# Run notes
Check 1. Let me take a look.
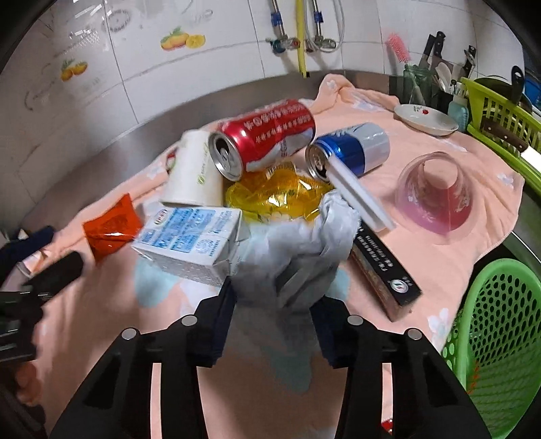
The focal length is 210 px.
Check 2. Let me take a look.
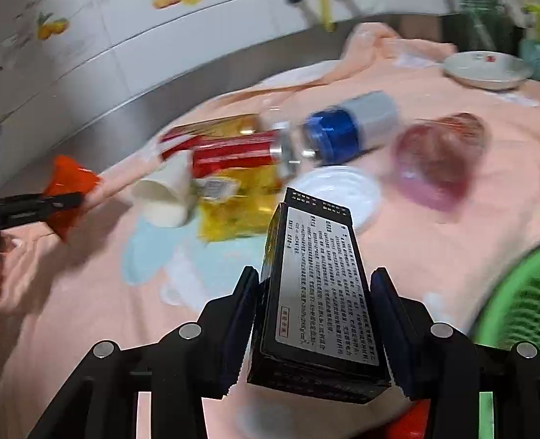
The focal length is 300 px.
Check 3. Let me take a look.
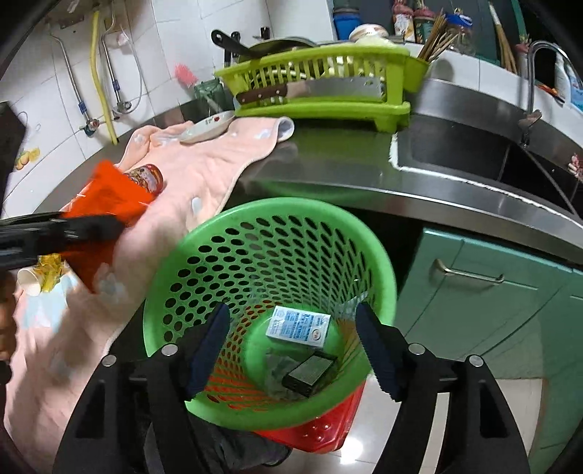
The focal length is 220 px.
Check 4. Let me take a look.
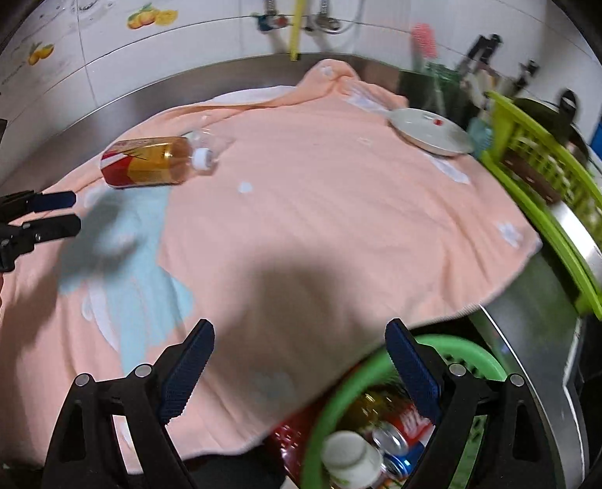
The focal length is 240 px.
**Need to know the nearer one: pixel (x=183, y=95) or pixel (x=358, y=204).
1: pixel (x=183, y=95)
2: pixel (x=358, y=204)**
2

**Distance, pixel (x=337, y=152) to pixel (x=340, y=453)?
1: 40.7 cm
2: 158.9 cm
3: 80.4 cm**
1

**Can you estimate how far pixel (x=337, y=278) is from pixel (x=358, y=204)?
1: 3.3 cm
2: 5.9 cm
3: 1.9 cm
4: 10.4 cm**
4

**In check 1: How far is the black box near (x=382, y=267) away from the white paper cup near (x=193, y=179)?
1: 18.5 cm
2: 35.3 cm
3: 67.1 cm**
1

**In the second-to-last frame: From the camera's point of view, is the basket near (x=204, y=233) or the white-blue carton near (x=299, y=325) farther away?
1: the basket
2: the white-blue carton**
2

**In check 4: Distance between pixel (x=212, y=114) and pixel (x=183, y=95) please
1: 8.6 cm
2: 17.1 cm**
1

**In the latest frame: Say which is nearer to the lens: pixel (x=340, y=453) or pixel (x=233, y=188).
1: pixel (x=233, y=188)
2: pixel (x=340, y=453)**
2

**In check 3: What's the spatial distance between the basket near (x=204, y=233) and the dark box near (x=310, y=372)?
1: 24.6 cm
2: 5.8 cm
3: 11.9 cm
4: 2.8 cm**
1

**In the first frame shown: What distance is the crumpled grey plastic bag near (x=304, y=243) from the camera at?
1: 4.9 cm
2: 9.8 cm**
2

